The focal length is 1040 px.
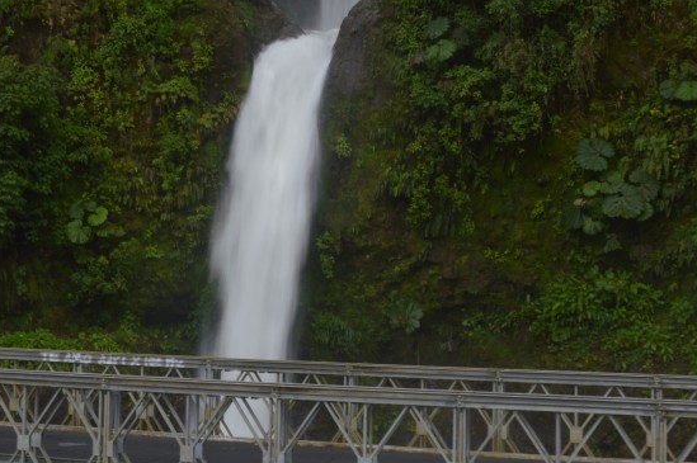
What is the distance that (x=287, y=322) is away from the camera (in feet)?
64.7

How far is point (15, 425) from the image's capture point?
34.1 feet

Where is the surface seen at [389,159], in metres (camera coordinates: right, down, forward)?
(0.77, -1.39, 19.97)

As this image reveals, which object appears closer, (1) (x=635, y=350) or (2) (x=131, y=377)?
(2) (x=131, y=377)

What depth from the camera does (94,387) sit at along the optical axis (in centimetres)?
1015

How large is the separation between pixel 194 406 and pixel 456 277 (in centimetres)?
931

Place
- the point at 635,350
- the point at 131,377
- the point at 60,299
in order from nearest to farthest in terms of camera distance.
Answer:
the point at 131,377 → the point at 635,350 → the point at 60,299

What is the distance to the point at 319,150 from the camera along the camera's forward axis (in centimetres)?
2063

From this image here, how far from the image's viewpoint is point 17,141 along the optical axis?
20.6 metres

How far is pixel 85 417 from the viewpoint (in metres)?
10.6

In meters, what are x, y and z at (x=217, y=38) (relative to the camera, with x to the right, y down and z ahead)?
(-2.86, -4.22, 22.53)

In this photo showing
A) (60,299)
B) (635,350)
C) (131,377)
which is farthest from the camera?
(60,299)

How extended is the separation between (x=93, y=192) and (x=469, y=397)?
44.7 feet

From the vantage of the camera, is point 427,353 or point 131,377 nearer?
point 131,377

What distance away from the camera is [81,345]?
20090 mm

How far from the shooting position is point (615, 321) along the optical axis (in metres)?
18.0

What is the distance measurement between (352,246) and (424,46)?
4090 millimetres

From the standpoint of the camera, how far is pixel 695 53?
1875 centimetres

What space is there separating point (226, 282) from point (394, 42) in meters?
5.75

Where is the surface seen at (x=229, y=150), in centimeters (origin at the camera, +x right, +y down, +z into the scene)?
(-248, -169, 2149)

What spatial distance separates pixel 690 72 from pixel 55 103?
1224 centimetres

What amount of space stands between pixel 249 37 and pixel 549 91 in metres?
7.25

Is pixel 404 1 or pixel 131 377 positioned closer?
pixel 131 377
